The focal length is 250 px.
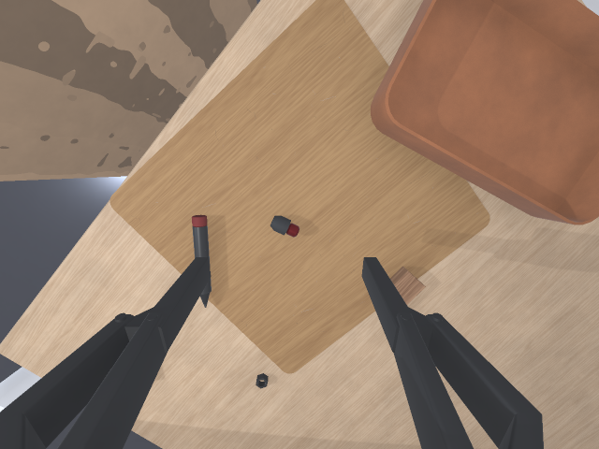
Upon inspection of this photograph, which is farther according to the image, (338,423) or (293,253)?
(338,423)

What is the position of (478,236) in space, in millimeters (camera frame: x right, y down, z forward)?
(236, 15, 334)

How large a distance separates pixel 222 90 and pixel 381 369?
42.7cm

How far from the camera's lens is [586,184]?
30.9 cm

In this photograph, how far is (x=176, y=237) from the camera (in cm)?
31.5

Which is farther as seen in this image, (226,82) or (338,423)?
(338,423)

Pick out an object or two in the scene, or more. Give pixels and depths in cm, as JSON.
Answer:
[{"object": "nut", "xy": [264, 379], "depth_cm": 35.6}, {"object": "plug", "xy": [284, 226], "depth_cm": 29.8}, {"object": "tray", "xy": [503, 100], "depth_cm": 29.5}, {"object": "block", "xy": [406, 284], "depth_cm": 32.4}, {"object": "marker", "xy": [201, 248], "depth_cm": 30.3}]

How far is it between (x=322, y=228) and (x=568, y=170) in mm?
315

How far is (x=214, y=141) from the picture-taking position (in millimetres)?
294

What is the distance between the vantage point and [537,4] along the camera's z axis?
254 millimetres

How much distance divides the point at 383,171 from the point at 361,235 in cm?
8.3

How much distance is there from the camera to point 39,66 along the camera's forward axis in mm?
471

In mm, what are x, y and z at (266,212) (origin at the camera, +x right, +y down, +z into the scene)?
(-41, -15, 314)

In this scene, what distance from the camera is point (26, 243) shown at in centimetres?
111.3

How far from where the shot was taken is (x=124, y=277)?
325 millimetres

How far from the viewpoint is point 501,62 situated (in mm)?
286

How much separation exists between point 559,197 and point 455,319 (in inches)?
8.06
